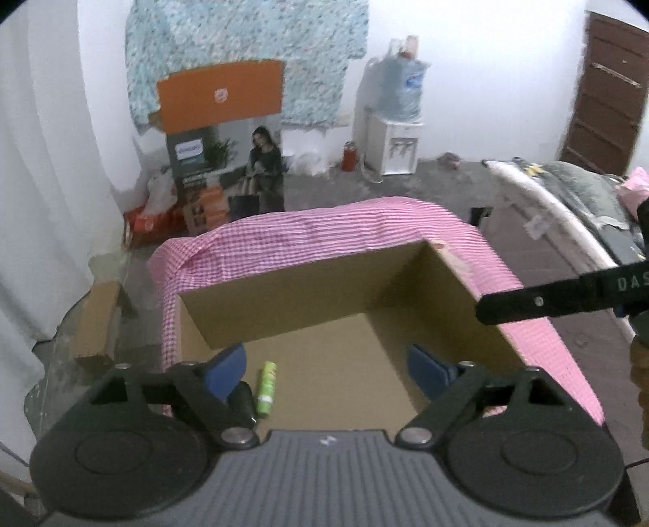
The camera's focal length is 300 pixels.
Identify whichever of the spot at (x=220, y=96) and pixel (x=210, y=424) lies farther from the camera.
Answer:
The spot at (x=220, y=96)
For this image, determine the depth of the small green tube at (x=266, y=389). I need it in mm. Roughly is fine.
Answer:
Approximately 334 millimetres
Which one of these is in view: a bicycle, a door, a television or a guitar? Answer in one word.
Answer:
Door
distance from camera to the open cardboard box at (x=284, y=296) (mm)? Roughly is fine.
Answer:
Approximately 362 millimetres
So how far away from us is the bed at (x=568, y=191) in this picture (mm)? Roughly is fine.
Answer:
Approximately 670 millimetres
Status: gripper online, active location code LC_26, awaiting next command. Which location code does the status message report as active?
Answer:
The active location code is LC_26.
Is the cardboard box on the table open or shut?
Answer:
The cardboard box is open.
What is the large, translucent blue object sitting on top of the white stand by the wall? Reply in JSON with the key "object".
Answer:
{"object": "water jug"}
